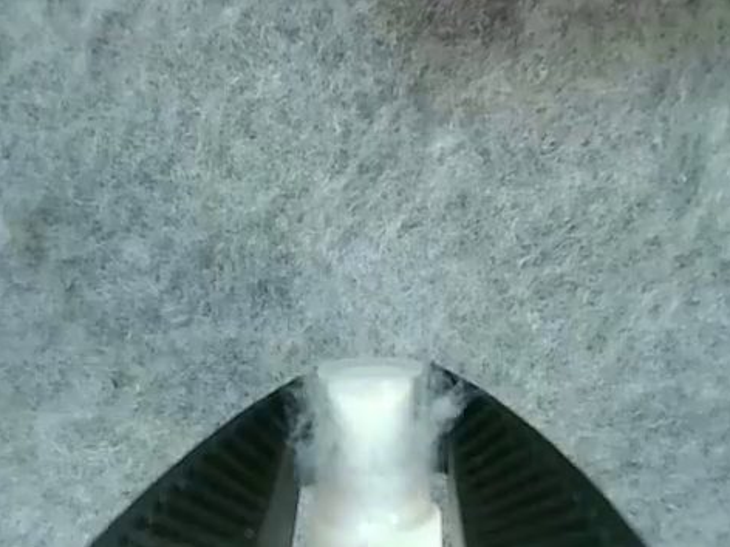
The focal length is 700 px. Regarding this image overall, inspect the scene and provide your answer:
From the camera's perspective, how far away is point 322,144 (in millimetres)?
148

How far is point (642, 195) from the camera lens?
147 mm

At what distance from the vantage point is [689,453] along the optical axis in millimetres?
160

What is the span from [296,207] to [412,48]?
0.04 m

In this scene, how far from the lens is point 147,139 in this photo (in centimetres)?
14.9

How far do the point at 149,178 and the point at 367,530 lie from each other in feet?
0.28

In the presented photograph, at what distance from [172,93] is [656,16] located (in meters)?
0.10

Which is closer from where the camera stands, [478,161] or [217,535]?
[217,535]

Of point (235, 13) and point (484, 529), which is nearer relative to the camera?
point (484, 529)

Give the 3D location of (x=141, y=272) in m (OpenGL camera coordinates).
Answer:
(-0.050, 0.000, -0.156)

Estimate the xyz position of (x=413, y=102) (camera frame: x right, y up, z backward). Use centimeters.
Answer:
(1.0, 3.5, -14.5)

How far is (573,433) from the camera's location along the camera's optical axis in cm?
16.0

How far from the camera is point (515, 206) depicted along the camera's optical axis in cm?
14.9

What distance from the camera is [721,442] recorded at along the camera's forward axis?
158 millimetres

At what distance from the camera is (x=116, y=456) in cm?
16.7

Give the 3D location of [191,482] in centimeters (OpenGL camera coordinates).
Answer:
(-2.5, -3.1, -10.2)

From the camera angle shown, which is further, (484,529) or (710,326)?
(710,326)

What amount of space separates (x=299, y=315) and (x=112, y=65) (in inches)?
2.57

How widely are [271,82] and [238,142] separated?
0.01m

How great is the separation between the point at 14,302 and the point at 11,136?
0.04 meters

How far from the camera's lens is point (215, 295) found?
157 mm
